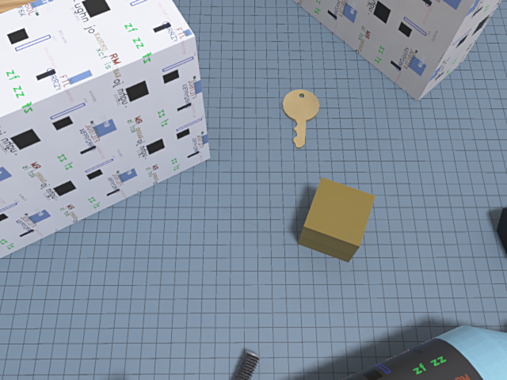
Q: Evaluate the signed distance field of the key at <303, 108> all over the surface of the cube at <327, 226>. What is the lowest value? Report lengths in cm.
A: Approximately 4 cm.
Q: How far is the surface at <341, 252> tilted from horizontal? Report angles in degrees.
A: Approximately 90°.
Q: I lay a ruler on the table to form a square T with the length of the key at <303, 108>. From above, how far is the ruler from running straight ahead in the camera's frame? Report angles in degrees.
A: Approximately 76°.
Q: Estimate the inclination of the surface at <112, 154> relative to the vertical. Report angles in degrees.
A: Approximately 0°.
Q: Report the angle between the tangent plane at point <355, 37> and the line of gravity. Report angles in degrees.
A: Approximately 0°.
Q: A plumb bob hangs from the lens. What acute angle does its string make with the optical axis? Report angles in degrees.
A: Approximately 24°.
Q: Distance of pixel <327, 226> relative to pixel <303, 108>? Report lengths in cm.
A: Approximately 11 cm.
